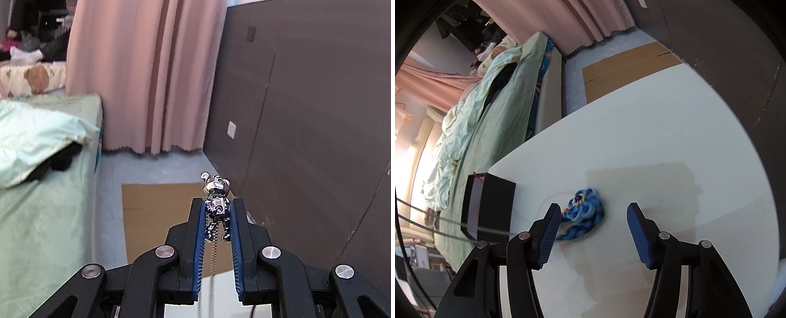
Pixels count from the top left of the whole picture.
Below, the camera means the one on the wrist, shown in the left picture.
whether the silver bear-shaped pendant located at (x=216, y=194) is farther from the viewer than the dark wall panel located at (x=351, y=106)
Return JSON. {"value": false}
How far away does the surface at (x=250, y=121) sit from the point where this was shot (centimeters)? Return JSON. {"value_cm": 127.9}
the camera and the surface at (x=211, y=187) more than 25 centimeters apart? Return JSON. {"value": false}
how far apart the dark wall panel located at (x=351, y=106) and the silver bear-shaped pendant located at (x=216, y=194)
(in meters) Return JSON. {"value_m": 0.751}
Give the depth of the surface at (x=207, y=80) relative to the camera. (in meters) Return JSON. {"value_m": 1.641}
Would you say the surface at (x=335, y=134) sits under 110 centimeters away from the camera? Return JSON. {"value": true}
